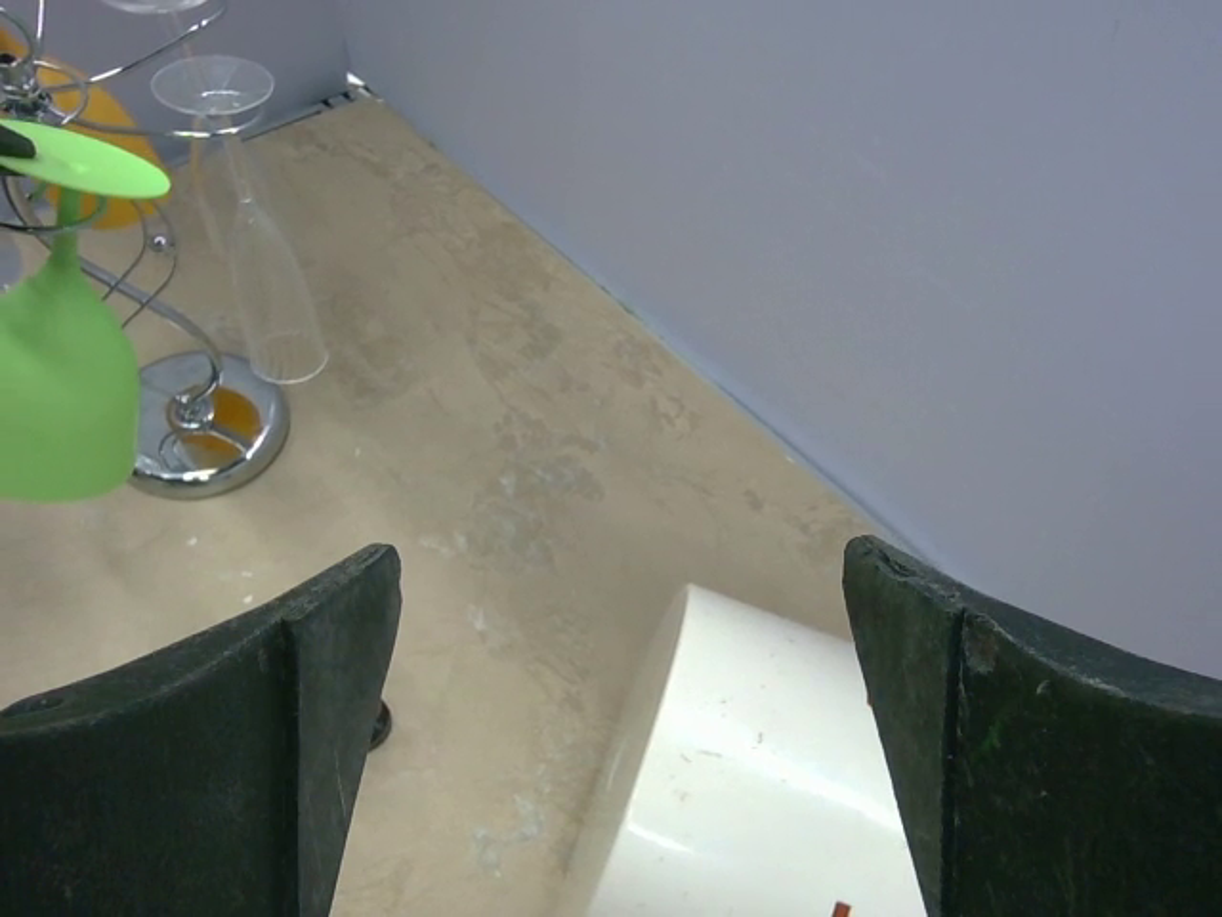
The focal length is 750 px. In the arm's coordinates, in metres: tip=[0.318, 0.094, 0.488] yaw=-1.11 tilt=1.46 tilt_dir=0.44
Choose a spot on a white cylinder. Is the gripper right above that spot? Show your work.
White cylinder: pixel (745, 801)
Spot straight below the gripper: (499, 830)
Gap right in the image ≈ 0.102 m
Gap up in the image ≈ -0.012 m (as if seen from straight overhead; perspective puts the point's pixel above the landing spot)
Image right, in the arm's axes = (cos(yaw), sin(yaw)) = (cos(-1.11), sin(-1.11)) = (0.445, -0.896)
Image up, in the arm's axes = (-sin(yaw), cos(yaw)) = (0.896, 0.445)
Move = gap right × image right + gap up × image up = 0.102 × (0.445, -0.896) + (-0.012) × (0.896, 0.445) = (0.035, -0.097) m
Target = tip + move = (0.318, 0.094) + (0.035, -0.097) = (0.353, -0.003) m
Length of the move = √(0.035² + (-0.097)²) = 0.103 m
Lined up (within 0.02 m)? 0.103 ≥ 0.02, so no
